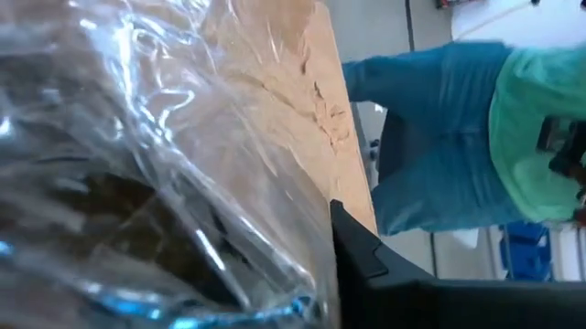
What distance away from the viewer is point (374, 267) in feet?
0.201

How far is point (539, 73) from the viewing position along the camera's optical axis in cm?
63.9

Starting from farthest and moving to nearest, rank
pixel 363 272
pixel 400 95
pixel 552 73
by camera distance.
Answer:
pixel 400 95 → pixel 552 73 → pixel 363 272

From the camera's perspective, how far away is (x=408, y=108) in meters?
0.869

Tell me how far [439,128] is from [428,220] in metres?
0.275

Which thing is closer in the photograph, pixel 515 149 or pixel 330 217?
pixel 330 217

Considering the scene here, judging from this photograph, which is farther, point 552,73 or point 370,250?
point 552,73

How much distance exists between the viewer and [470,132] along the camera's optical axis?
2.473 ft

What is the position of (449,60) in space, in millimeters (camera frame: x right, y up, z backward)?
(402, 279, -769)

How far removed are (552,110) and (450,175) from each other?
0.263 meters

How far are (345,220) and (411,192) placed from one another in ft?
2.842

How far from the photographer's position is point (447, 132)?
0.803 m

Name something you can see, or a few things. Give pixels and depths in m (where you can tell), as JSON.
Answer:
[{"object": "wrap", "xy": [165, 137]}, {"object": "film", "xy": [229, 247]}, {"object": "person", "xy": [439, 137], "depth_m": 0.824}]

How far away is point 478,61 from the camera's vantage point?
729 millimetres

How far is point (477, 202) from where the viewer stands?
0.763 meters

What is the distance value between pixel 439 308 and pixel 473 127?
0.841 meters

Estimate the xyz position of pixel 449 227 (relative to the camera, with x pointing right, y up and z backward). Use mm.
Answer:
(448, -175, -858)

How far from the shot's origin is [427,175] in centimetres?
84.8
